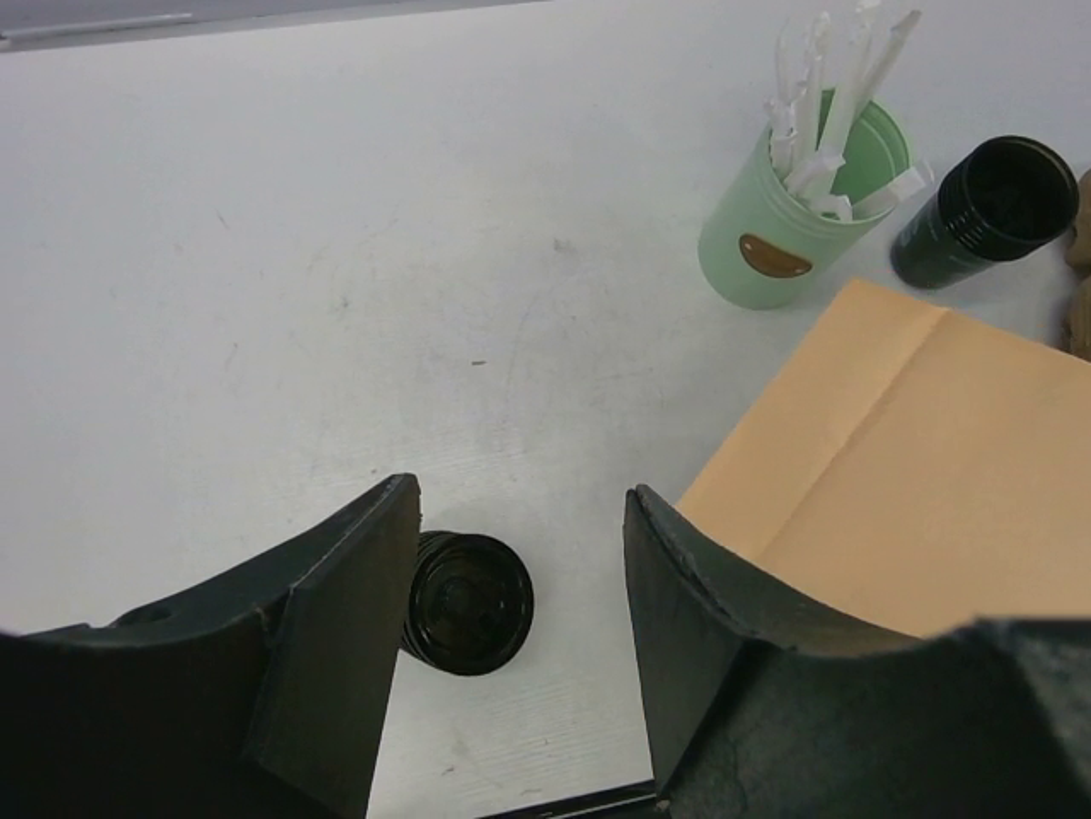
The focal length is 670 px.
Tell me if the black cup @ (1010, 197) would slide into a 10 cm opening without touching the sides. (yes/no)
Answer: yes
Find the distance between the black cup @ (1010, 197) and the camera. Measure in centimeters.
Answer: approximately 53.4 cm
